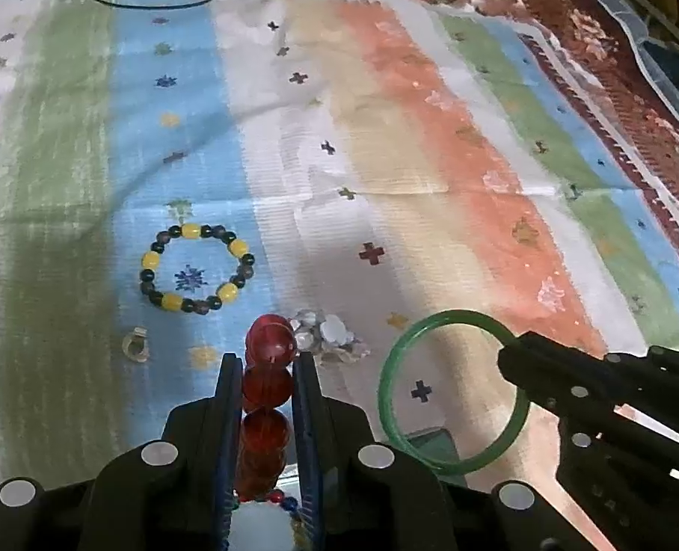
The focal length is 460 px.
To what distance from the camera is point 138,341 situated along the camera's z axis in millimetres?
276

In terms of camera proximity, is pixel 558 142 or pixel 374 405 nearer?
pixel 374 405

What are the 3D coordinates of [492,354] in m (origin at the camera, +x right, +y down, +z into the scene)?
(0.126, 0.063, 0.357)

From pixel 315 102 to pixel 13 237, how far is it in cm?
30.9

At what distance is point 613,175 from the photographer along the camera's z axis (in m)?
0.60

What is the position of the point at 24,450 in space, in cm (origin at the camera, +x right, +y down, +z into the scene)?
(-18.1, 10.7, 21.0)

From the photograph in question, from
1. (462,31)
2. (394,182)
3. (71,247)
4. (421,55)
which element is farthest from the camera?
(462,31)

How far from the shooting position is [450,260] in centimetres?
39.2

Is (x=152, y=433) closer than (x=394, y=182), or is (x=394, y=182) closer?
(x=152, y=433)

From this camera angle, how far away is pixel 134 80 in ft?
1.30

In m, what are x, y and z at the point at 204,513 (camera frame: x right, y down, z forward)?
(-0.020, 0.038, 0.064)

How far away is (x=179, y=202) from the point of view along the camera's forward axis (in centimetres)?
33.7

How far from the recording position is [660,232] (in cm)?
56.7

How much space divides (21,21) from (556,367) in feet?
2.06

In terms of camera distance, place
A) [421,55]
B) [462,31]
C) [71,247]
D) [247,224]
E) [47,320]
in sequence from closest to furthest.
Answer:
[47,320], [71,247], [247,224], [421,55], [462,31]

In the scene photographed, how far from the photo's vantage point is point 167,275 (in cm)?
30.7

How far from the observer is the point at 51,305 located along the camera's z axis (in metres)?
0.27

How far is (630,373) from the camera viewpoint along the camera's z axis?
16.7 centimetres

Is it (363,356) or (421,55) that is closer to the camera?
(363,356)

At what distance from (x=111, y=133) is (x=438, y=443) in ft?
1.16

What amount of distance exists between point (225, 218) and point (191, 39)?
0.858 ft

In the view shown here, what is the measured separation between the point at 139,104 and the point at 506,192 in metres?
0.39

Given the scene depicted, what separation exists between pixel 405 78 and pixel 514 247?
25.8cm
